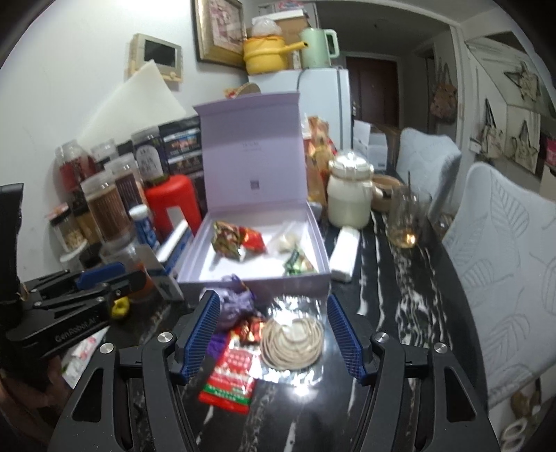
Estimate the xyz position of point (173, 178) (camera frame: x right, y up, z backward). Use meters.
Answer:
(-0.202, 0.120, -0.389)

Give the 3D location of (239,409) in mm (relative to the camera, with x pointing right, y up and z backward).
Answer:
(-38, -190, -178)

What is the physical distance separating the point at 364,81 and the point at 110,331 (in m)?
4.124

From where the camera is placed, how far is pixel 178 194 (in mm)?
361

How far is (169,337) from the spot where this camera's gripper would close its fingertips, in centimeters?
7.1

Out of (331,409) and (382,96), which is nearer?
(331,409)

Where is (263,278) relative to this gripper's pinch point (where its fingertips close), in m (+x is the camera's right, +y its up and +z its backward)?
(-0.014, -0.017, -0.148)

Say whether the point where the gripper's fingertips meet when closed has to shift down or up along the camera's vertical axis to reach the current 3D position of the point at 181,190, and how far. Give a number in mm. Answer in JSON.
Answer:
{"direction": "up", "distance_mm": 124}

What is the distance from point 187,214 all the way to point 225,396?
31.9cm

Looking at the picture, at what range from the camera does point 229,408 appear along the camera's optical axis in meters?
0.180

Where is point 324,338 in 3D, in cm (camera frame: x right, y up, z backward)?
(6.1, -12.1, -23.1)

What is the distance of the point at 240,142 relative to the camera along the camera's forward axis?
425mm

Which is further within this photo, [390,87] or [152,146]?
[390,87]

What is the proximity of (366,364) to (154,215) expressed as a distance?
40.1 cm

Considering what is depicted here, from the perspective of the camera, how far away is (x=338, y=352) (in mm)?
233

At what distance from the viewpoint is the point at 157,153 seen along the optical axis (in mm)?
335

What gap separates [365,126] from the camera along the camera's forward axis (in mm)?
712

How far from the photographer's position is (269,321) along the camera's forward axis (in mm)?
254

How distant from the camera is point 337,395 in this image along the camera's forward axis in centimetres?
18.6

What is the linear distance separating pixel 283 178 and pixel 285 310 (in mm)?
284

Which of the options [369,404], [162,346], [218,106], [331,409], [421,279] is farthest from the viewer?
[218,106]

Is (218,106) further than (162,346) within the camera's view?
Yes

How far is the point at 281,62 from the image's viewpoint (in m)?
0.797

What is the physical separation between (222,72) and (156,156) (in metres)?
0.773

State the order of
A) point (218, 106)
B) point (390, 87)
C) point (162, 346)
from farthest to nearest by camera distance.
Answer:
point (390, 87) > point (218, 106) > point (162, 346)

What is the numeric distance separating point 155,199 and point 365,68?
3.935 meters

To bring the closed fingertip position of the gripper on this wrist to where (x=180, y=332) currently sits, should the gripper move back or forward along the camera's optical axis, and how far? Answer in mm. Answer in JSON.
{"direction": "back", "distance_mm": 48}
